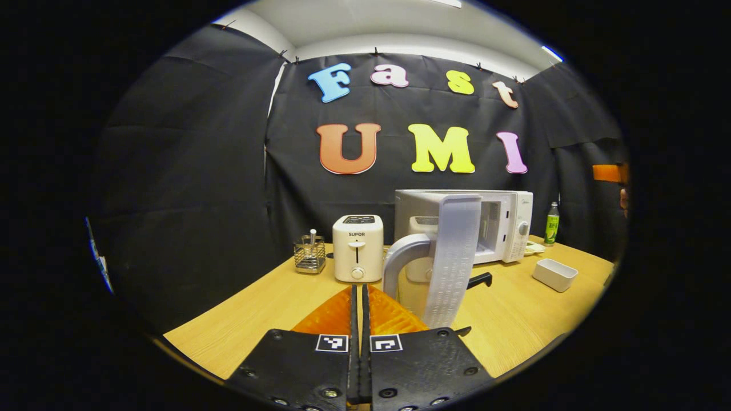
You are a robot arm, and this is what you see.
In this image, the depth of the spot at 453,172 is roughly 31.6 in.
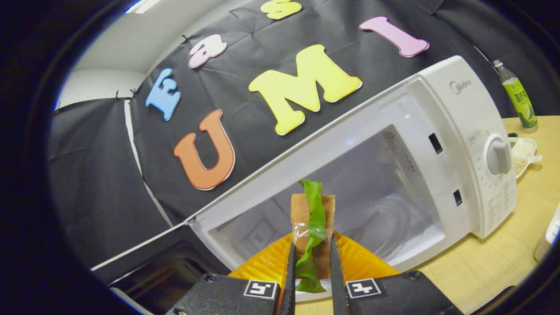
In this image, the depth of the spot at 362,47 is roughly 18.8 in.
